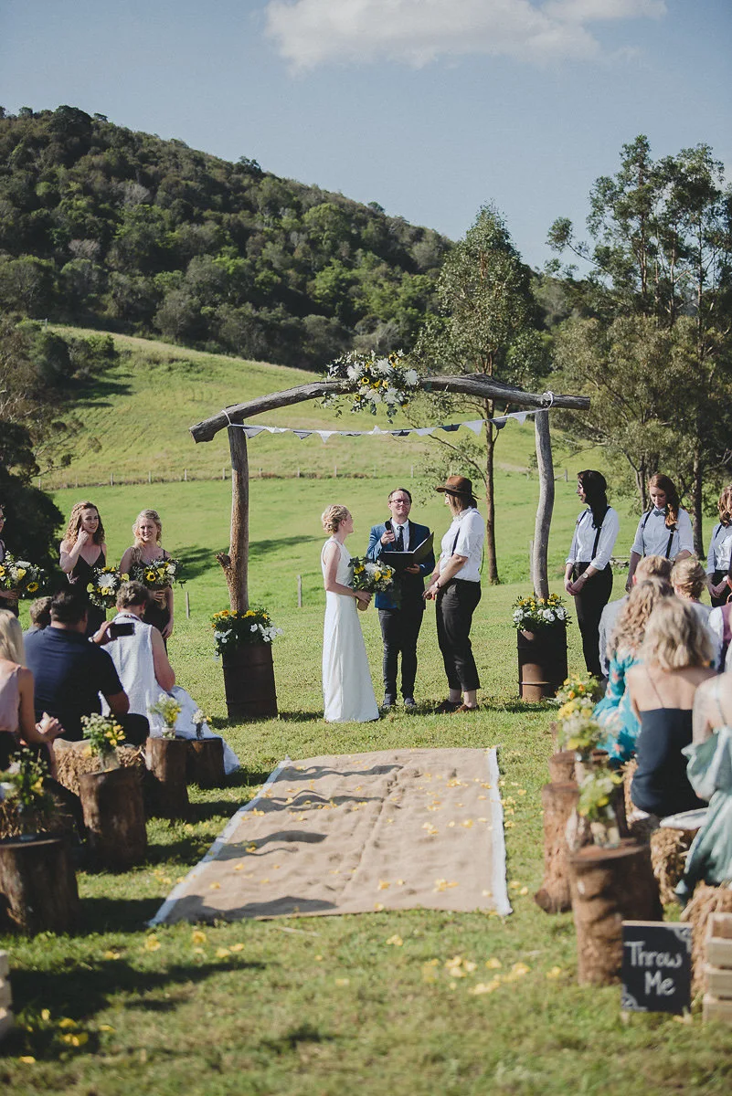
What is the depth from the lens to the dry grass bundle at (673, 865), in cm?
509.0
